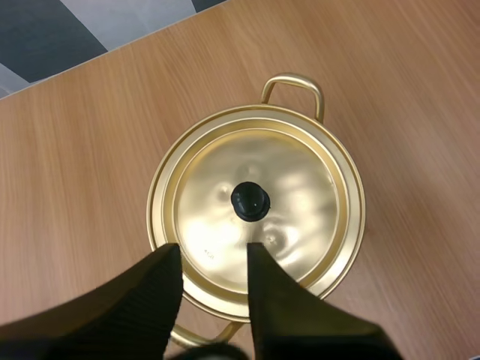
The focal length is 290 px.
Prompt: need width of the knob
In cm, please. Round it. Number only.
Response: 3

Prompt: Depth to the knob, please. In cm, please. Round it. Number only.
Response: 20

